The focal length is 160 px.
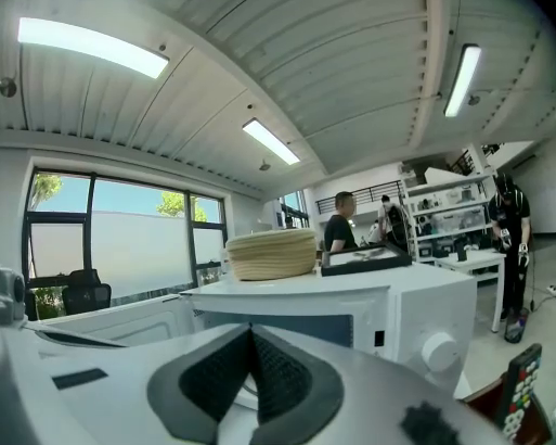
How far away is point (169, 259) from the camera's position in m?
2.351

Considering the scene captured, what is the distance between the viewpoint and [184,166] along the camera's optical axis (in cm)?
263.0

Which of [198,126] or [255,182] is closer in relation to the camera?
[198,126]

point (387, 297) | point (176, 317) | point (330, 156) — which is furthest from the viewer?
point (330, 156)

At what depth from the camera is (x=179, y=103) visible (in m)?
1.498

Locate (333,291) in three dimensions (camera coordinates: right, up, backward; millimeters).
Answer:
(69, -81, -185)

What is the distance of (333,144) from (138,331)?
3.475 m

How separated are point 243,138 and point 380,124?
2326 mm

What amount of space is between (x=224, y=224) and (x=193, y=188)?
1.062 metres

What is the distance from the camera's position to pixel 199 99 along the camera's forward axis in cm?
154.5

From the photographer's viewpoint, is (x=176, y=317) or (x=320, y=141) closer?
(x=176, y=317)

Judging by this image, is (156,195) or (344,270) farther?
(156,195)

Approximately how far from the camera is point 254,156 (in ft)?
9.893

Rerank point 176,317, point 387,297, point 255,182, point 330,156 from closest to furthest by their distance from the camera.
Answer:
point 387,297 < point 176,317 < point 330,156 < point 255,182

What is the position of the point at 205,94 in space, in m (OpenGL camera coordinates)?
(-0.757, 1.469, -1.516)

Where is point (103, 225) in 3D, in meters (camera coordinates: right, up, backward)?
(-2.448, 0.045, -1.560)

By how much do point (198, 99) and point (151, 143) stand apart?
1065mm

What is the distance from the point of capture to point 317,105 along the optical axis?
2.037m

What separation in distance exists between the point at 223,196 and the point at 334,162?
2.637m

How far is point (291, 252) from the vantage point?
1.045 feet

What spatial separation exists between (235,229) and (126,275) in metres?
2.283

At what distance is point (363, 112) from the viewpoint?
7.188 feet

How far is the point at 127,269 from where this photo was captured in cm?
172.2
